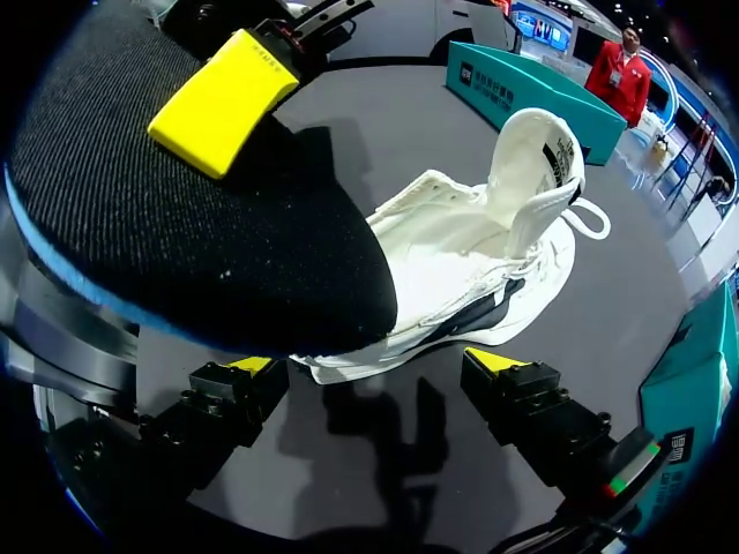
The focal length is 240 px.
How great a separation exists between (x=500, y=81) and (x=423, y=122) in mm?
180

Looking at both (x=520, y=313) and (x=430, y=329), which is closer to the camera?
(x=430, y=329)

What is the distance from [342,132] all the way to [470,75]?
12.85 inches

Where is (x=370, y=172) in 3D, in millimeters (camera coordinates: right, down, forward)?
(-2, -127, 312)

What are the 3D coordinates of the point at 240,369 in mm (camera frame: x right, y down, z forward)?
(-48, 38, 75)

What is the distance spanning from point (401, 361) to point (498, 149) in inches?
6.41

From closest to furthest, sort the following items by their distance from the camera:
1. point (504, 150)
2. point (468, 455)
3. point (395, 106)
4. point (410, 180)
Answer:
point (504, 150) → point (468, 455) → point (410, 180) → point (395, 106)

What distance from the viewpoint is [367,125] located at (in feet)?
1.267

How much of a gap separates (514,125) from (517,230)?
0.180 feet

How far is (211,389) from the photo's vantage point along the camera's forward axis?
60 millimetres

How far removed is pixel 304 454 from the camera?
15.2 centimetres

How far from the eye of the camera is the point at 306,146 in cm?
36.1

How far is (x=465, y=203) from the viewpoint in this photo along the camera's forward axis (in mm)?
144

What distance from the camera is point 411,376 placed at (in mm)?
184

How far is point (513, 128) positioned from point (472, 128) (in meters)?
0.357

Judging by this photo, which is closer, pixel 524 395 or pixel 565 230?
pixel 524 395

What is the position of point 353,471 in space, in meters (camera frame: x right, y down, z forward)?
(-0.014, 0.163, 0.144)

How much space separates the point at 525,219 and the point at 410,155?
0.918 feet

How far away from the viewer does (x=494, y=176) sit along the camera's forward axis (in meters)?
0.127

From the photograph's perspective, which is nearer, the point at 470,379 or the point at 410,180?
the point at 470,379

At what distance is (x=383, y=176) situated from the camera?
30.7 centimetres

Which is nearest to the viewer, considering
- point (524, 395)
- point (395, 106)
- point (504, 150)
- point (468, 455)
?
point (524, 395)

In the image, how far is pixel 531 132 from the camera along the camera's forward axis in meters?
0.089
